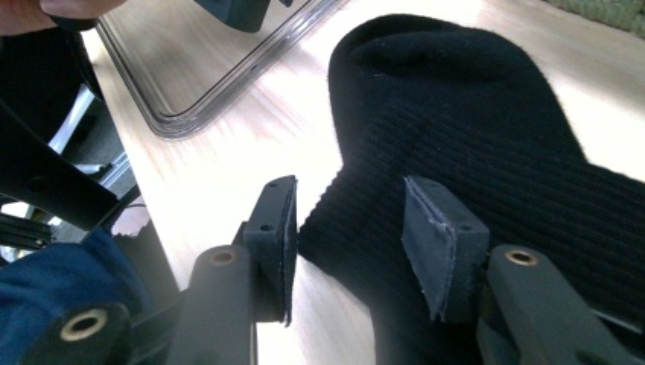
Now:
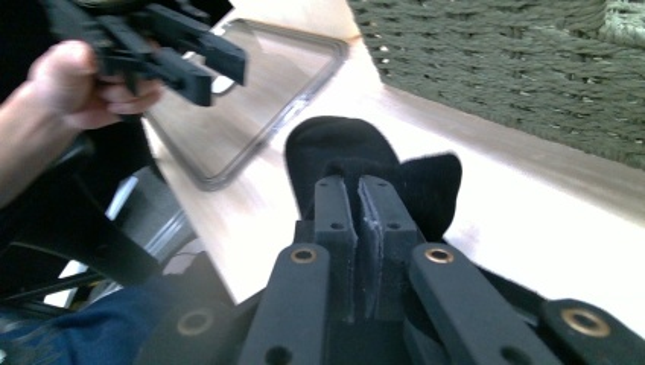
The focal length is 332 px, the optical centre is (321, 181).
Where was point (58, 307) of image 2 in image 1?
[19, 218]
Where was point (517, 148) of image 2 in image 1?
out of view
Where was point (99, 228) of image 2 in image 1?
[29, 156]
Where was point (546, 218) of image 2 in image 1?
out of view
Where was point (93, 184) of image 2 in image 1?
[49, 86]
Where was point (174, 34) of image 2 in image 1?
out of view
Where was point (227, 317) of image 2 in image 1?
on the gripper
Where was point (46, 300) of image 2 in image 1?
[5, 209]
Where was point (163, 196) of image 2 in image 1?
hidden
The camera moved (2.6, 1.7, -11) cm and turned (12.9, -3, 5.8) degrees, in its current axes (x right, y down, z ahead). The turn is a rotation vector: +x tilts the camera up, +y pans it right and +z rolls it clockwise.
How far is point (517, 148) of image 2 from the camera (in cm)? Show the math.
In image 1: out of view, so can't triangulate
Estimated depth ≈ 18.8 cm
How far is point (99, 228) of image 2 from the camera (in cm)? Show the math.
In image 1: (29, 156)
Lens distortion: small
With the camera's turn undone = (29, 156) rotated by (-12.9, 3, -5.8) degrees = (56, 259)
Shift in x = 56 − 99 = -43 px
Pixels from centre = 56 − 321 = -265 px
Depth = (focal length × move right − pixels from centre × move ahead) / shift = (332 × 2.6 − (-265) × (-11)) / (-43) = (863.2 − 2915) / (-43) = -2051.8 / (-43) = 47.7 cm
